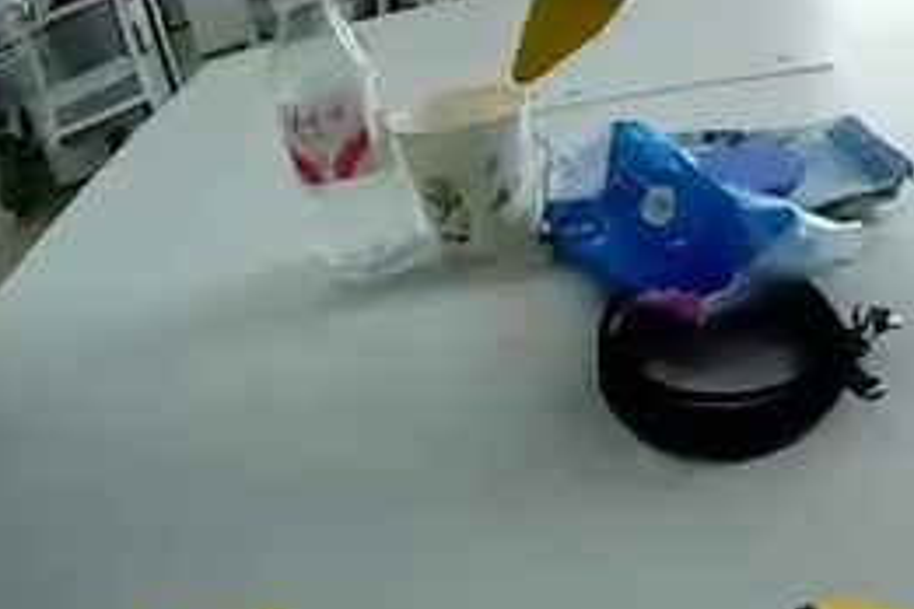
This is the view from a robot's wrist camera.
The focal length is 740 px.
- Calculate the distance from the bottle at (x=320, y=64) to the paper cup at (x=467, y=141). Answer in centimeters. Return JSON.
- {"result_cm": 8.4}
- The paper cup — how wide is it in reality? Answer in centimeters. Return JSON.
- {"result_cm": 6.7}
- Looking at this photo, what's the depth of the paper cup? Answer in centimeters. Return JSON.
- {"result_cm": 36.0}
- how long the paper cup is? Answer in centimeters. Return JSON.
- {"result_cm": 9.5}
